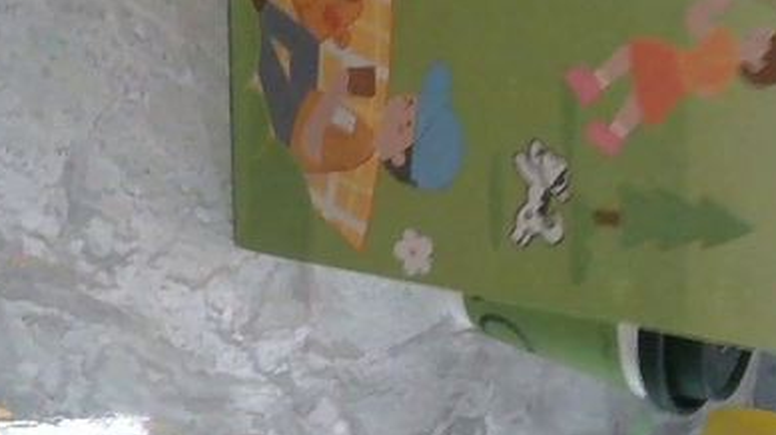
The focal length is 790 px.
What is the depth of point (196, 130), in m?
0.273
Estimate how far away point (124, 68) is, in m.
0.253
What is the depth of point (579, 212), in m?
0.192
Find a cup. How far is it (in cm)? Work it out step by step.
Location: (563, 332)
Edge pixels: (485, 335), (739, 387)
Size in the image = √((739 - 485)² + (387 - 335)²) = 259 px
Physical size ≈ 10.7 cm
Distance from the camera = focal length × physical size / size in the image = 790 × 10.7 / 259 = 32.6 cm
